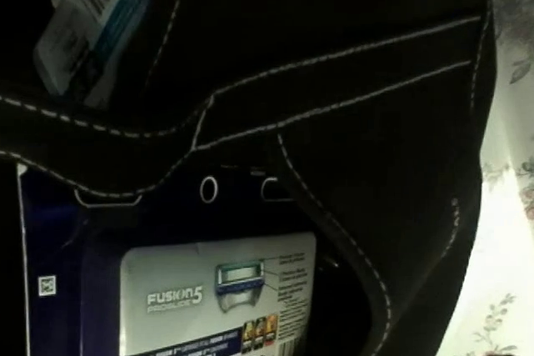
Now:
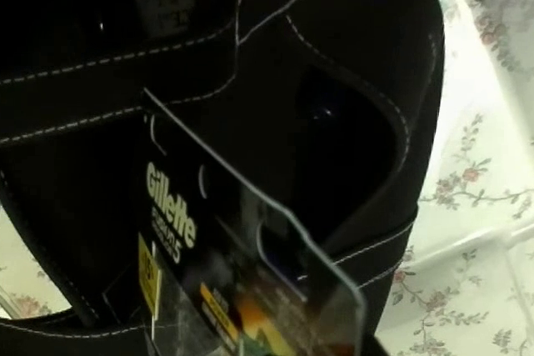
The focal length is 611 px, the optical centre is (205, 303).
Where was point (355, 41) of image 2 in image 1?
[375, 189]
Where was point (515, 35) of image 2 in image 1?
out of view
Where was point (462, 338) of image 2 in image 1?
out of view
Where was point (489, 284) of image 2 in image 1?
out of view
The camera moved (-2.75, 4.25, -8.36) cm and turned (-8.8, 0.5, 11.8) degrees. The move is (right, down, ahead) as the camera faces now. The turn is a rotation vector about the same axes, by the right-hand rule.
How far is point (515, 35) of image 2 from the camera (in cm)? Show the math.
Match in image 1: out of view, so can't triangulate
Depth by eye ≈ 49.8 cm
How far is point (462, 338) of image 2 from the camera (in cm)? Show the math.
Match in image 1: out of view, so can't triangulate
Depth by eye ≈ 63.6 cm
